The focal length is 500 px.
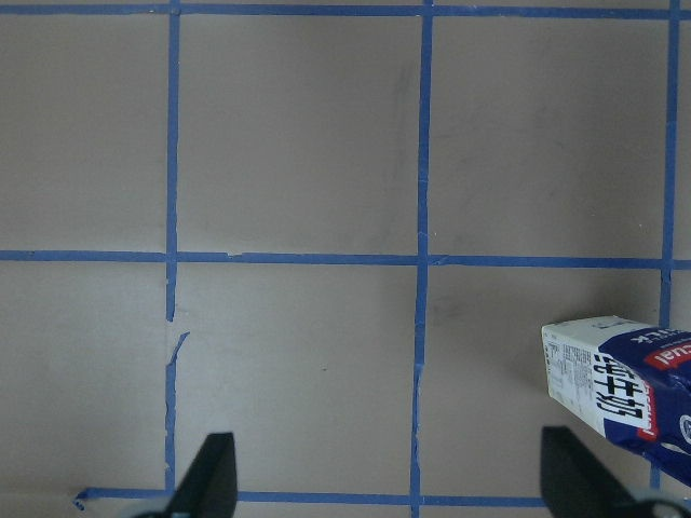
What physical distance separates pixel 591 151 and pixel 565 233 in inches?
3.23

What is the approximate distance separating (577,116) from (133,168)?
1.408 ft

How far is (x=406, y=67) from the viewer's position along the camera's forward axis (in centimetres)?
47.8

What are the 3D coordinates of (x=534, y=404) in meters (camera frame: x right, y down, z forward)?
(0.184, 0.143, 0.493)

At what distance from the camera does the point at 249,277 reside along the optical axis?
19.28 inches

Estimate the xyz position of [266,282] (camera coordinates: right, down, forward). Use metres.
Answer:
(-0.080, 0.023, 0.490)

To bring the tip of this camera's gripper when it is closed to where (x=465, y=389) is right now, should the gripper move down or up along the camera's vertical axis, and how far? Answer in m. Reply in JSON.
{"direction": "down", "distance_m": 0.070}

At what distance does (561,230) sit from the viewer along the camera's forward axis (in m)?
0.485

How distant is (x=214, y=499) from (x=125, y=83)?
1.516 feet

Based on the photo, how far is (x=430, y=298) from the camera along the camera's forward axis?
1.604 feet

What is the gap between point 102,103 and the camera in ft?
1.584

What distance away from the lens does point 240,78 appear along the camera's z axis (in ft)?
1.576

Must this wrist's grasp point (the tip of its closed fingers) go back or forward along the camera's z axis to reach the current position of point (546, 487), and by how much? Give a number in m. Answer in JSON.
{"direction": "back", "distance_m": 0.019}

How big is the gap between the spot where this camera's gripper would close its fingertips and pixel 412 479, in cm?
37.7

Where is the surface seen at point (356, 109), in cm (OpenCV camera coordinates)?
(0.9, -14.3, 48.1)

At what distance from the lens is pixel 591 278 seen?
19.16 inches

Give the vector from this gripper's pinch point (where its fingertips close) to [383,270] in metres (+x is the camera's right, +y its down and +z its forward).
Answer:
(0.023, -0.047, 0.328)

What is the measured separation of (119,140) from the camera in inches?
19.08

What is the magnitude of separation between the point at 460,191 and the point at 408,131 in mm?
76

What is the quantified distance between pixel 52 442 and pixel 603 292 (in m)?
0.564

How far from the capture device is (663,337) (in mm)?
349

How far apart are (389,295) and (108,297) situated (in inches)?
10.82
